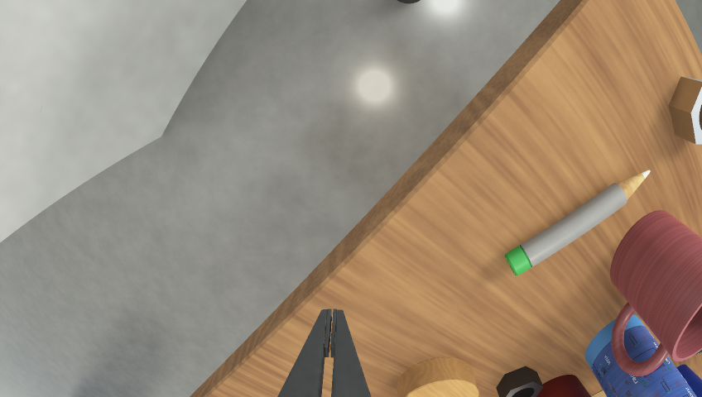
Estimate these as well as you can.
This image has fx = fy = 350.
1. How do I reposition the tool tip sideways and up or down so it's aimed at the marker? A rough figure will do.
Right: 133 mm, then up: 43 mm.
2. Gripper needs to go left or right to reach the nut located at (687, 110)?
Right.
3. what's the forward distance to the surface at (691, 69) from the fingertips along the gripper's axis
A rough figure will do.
Around 20 mm.
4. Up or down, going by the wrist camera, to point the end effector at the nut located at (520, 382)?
Down.
